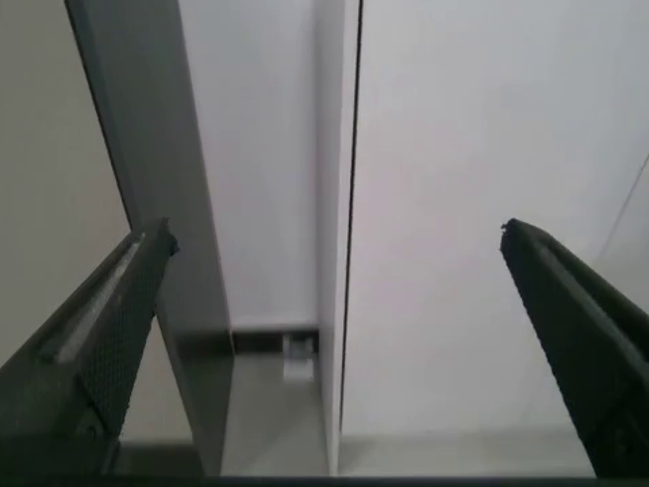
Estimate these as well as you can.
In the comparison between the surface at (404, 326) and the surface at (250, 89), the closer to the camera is the surface at (404, 326).
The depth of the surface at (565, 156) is 283 millimetres.
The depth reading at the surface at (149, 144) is 337 millimetres.
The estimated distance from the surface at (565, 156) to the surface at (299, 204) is 335 millimetres.
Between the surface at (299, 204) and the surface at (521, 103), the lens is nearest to the surface at (521, 103).
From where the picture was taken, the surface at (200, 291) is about 488 millimetres away.
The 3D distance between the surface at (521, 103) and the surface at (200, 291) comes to 365 millimetres.
